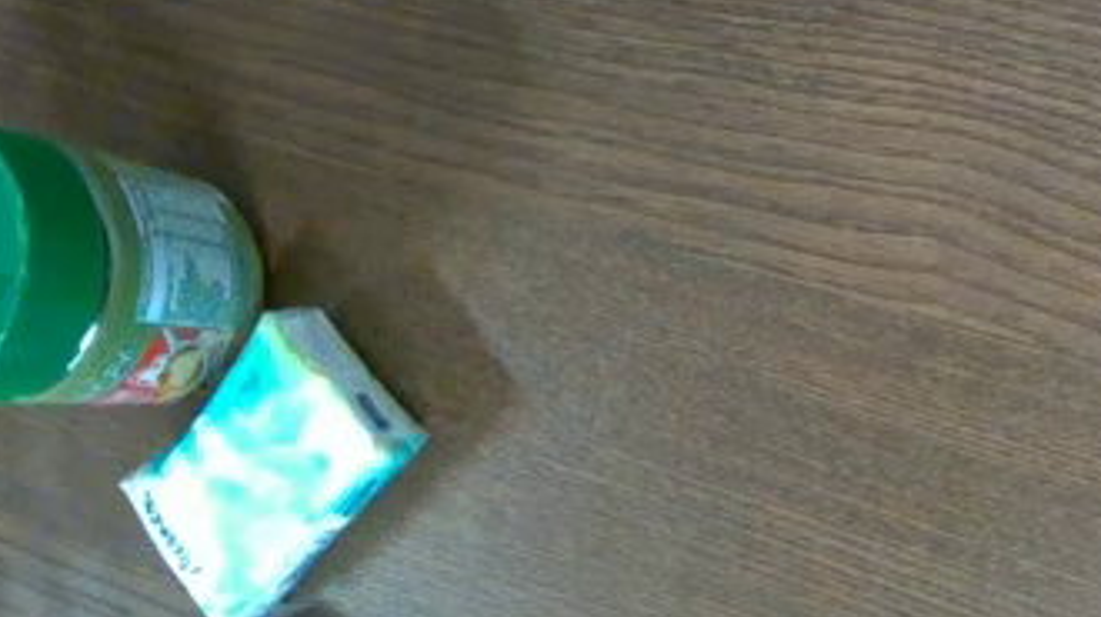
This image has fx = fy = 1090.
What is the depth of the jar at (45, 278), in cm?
26.0
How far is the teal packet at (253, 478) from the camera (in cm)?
29.1
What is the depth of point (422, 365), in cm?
29.5
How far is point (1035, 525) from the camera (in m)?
0.24
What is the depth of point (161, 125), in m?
0.33
